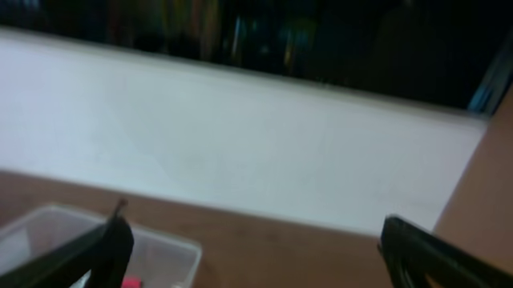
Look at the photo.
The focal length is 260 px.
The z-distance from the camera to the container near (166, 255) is 0.476 m.
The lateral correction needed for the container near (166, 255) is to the left.
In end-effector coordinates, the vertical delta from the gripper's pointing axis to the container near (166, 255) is 0.316 m down.
